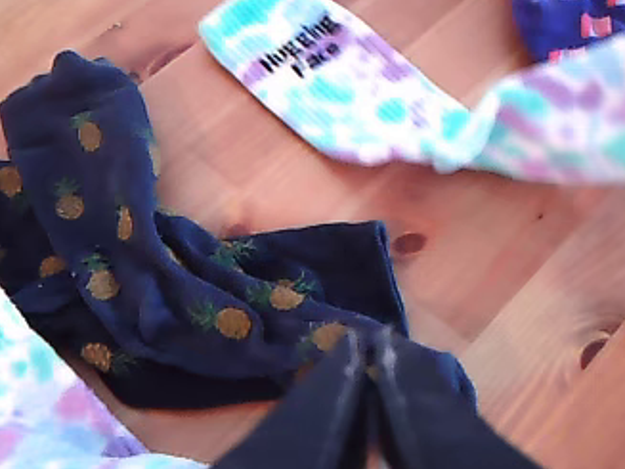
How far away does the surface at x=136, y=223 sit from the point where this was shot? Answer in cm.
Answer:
39 cm
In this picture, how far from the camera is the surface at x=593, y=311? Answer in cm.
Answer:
40 cm
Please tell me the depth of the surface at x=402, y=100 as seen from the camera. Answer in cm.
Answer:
46 cm
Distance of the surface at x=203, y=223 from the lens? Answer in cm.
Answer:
44 cm
